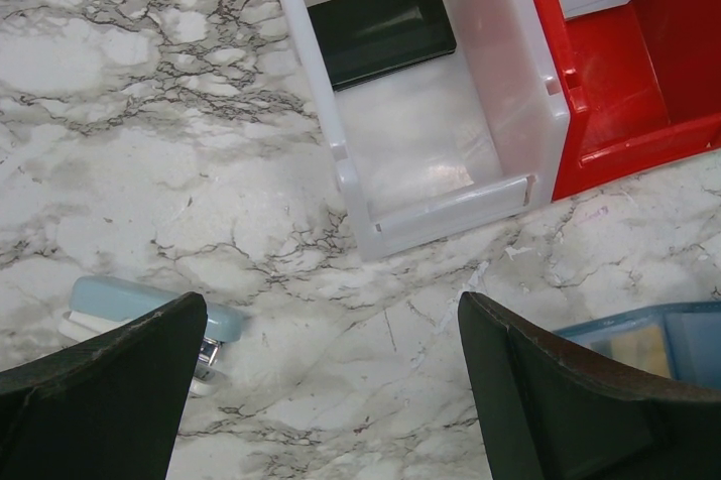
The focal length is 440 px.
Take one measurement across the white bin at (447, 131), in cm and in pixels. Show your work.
True size ≈ 11.9 cm
Edges: (323, 131), (551, 60)
Apparent size = √((551 − 323)² + (131 − 60)²) = 239 px
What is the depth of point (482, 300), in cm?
13.5
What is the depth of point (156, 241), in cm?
28.8
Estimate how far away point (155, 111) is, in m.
0.289
